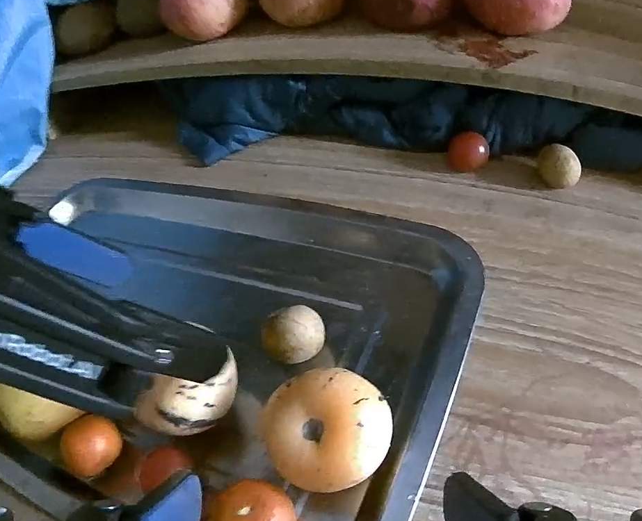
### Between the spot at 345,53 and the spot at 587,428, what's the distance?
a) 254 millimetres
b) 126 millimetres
a

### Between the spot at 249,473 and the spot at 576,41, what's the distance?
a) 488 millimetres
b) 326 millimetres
b

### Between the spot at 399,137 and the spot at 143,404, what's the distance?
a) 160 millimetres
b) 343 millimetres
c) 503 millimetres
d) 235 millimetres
d

